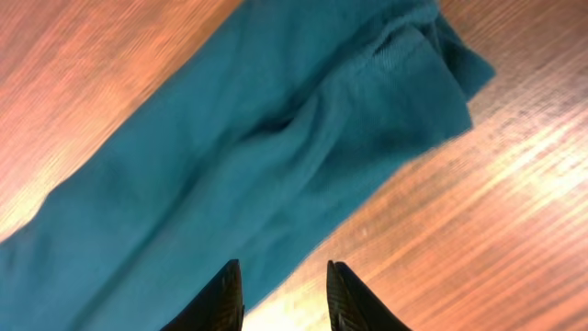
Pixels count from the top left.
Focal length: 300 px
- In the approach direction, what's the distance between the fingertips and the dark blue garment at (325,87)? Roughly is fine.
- about 4 inches
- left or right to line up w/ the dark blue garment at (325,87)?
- right
